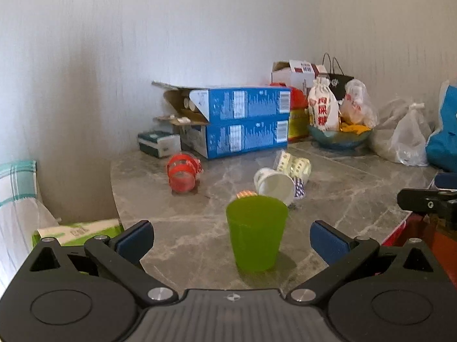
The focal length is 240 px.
Is the green plastic cup near <253, 214> more than 4 inches in width? no
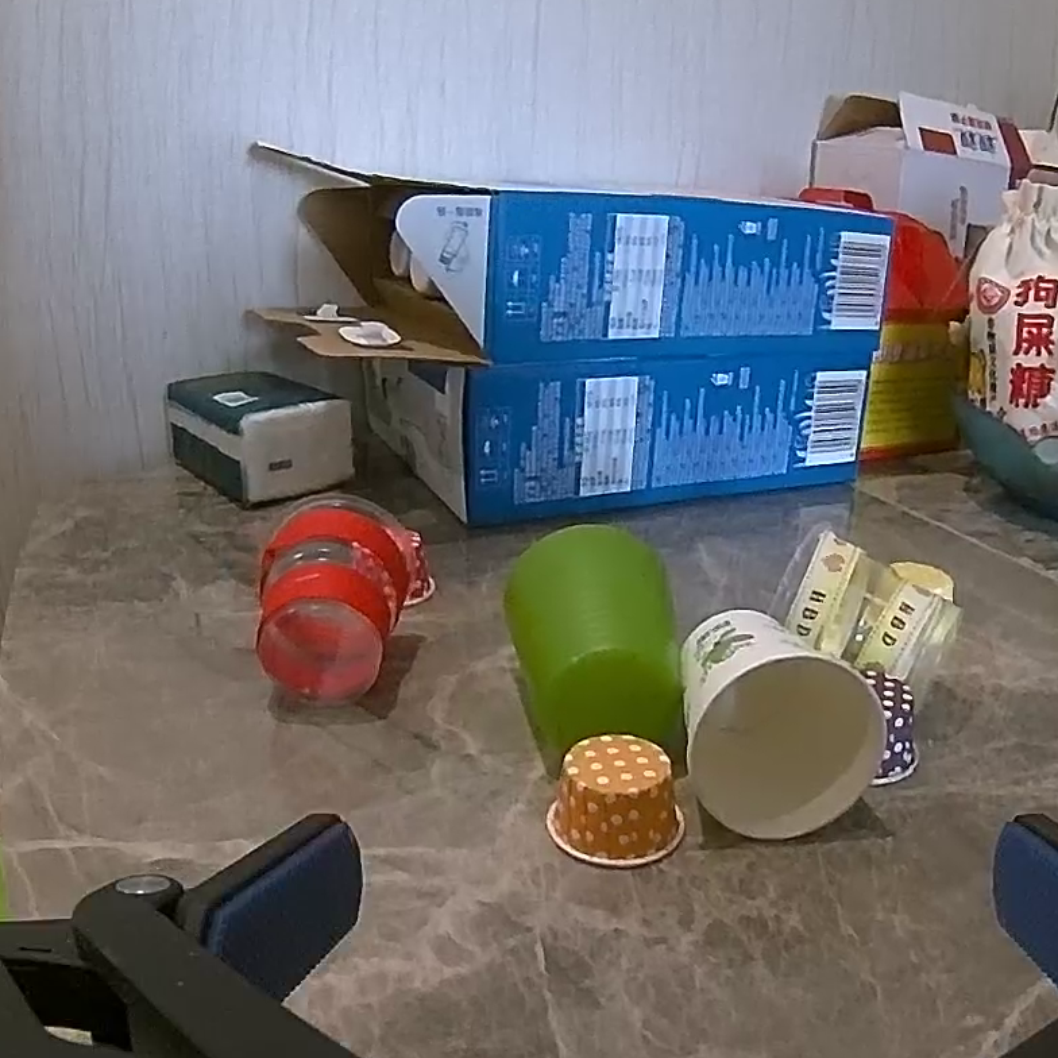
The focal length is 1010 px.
Is the small orange dotted cup near <610, 815> more than 1.2 inches in width? yes
